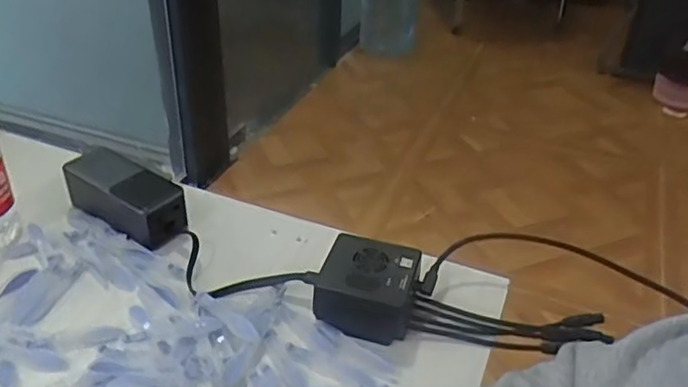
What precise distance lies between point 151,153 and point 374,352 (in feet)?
4.913

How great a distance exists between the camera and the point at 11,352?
0.487 meters

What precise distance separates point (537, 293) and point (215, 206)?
1167mm

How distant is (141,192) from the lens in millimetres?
594

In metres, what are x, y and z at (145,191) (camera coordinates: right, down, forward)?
(-0.188, -0.002, 0.595)

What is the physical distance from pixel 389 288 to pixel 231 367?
138mm

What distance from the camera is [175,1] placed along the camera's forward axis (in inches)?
54.91

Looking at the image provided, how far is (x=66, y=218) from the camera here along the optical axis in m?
0.630

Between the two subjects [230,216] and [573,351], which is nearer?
[573,351]

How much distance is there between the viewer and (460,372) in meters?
0.520

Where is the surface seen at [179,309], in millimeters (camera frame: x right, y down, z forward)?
(-139, 98, 531)

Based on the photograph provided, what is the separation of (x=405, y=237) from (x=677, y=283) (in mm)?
774

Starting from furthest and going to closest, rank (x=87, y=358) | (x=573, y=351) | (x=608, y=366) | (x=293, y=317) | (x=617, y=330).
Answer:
1. (x=617, y=330)
2. (x=293, y=317)
3. (x=87, y=358)
4. (x=573, y=351)
5. (x=608, y=366)

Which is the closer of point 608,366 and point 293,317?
point 608,366

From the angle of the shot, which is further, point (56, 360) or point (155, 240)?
point (155, 240)

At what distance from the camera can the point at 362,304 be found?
20.02 inches

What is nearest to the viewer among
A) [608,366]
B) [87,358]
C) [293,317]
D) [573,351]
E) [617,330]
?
[608,366]

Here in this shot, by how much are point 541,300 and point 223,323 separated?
1.263m

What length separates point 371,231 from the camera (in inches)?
79.33

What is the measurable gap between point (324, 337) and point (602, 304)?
51.53 inches

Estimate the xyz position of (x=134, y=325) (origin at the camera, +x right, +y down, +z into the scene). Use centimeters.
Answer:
(-17.4, 10.9, 52.2)

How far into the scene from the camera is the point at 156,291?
0.547 m

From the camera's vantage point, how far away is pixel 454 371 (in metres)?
0.520
